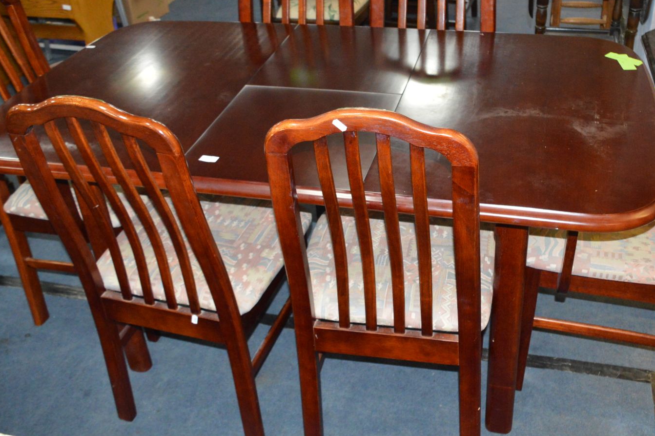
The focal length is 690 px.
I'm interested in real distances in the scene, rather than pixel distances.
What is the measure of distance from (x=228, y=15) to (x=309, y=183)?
3.11 meters

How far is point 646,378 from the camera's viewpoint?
1.82 meters

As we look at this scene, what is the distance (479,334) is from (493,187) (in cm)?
31

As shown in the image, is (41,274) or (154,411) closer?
(154,411)

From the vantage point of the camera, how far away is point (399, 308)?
4.58 feet

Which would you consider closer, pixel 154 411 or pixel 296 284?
pixel 296 284

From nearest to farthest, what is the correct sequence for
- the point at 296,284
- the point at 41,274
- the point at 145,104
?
the point at 296,284 → the point at 145,104 → the point at 41,274

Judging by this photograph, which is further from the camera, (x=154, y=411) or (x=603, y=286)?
(x=154, y=411)

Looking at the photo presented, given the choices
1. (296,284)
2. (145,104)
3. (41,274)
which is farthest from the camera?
(41,274)

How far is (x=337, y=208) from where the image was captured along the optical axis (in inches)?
49.9

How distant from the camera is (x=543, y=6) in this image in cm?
267

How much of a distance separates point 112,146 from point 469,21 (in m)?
3.16

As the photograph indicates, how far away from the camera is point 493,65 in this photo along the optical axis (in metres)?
1.83

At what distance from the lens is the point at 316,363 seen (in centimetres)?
155

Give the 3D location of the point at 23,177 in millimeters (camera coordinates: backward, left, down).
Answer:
(-2190, 933, -126)

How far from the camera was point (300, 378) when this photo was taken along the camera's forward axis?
1568 millimetres

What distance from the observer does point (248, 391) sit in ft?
5.35

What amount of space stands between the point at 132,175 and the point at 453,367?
102cm

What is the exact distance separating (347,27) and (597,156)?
1020 mm

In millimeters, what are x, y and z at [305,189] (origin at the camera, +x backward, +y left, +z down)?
(-1383, 43, -57)

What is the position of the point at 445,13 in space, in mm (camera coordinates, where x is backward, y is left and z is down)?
(-2194, -382, -661)

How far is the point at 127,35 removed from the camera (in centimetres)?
219

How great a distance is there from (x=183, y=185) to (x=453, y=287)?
0.60 meters
